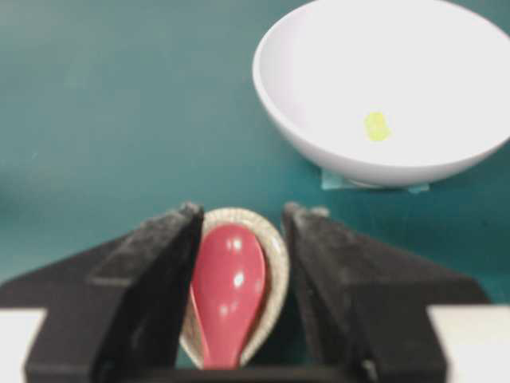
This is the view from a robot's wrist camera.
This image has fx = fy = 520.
To grasp the block, the gripper must open about 14 mm.
Between the bowl located at (414,48) and the spoon located at (229,282), the distance is 213 mm.
Ranking the block and the spoon by depth, the farther comes out as the block.
